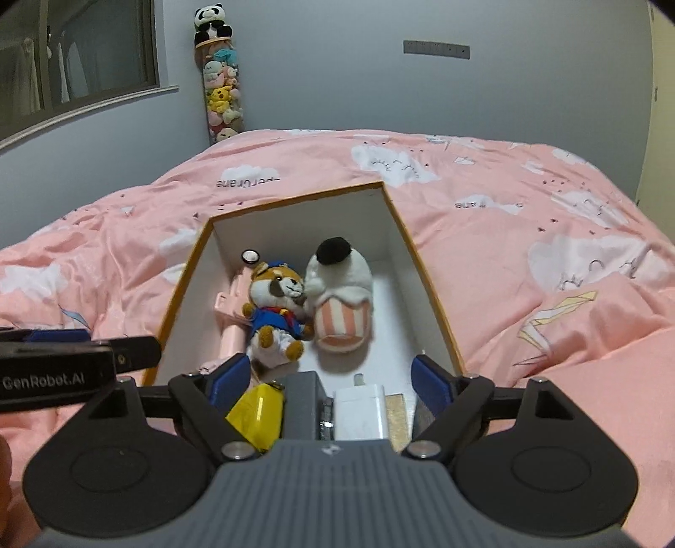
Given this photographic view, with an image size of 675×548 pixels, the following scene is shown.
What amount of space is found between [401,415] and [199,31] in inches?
100.91

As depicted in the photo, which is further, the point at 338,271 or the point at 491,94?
the point at 491,94

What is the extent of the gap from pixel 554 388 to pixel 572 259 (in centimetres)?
38.7

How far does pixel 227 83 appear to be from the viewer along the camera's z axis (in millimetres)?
1830

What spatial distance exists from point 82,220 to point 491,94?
2.162m

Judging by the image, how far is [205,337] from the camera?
303 millimetres

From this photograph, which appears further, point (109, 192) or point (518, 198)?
point (109, 192)

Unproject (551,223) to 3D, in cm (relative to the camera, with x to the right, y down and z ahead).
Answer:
(31.5, -8.8, 37.0)

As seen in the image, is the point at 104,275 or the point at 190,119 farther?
the point at 190,119

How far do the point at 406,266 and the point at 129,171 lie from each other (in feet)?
6.063

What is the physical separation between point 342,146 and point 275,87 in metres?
1.569

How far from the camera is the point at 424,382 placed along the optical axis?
11.6 centimetres

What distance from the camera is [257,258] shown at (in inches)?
16.09

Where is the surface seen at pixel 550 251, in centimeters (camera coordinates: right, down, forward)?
(28.7, -4.3, 34.2)

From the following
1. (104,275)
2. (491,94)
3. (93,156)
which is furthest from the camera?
(491,94)

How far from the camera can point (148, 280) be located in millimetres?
433

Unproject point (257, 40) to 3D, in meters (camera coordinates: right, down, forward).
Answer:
(-0.525, -1.735, 1.709)

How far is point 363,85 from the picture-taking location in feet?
5.816

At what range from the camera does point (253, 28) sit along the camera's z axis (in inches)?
65.24

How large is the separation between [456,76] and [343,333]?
2.022 metres

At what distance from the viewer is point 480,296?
314 mm

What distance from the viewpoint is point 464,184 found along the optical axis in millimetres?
717

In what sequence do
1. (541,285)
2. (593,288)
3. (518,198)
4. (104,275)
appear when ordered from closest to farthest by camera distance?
(593,288)
(541,285)
(104,275)
(518,198)
